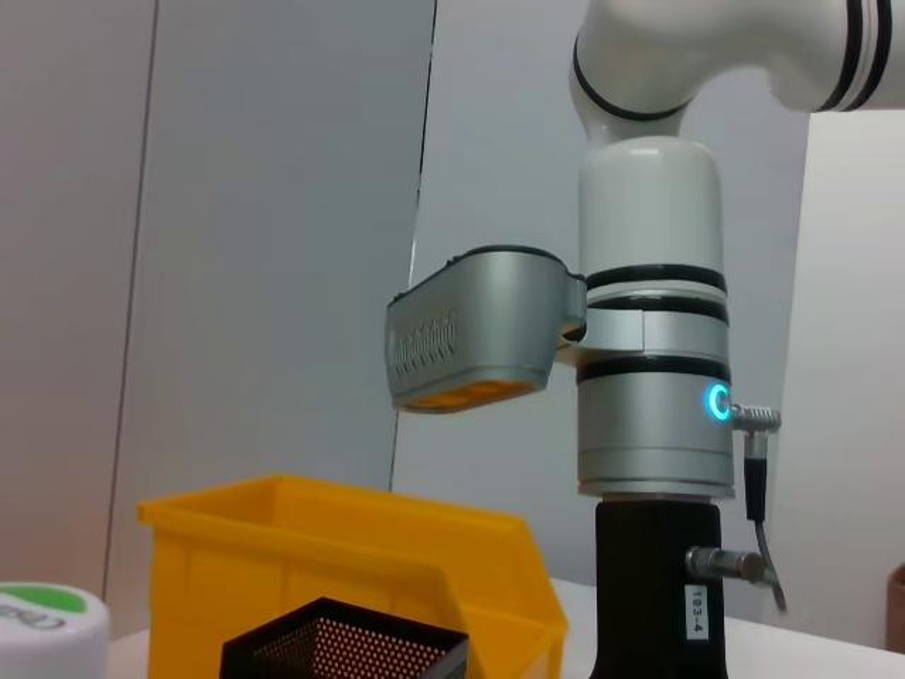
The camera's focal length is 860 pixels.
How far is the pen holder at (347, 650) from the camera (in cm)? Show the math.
Physical size ≈ 9.3 cm
Edges: (234, 638), (468, 638)
Size in pixels = 468 - 234 = 234 px
Distance = focal length * physical size / size in pixels = 860 * 9.3 / 234 = 34.2 cm
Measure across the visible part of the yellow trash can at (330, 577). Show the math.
Physical size ≈ 23.0 cm
Edges: (152, 577), (547, 577)
Size in pixels = 547 - 152 = 395 px
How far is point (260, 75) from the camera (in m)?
0.685
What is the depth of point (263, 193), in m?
0.699
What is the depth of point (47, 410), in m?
0.522
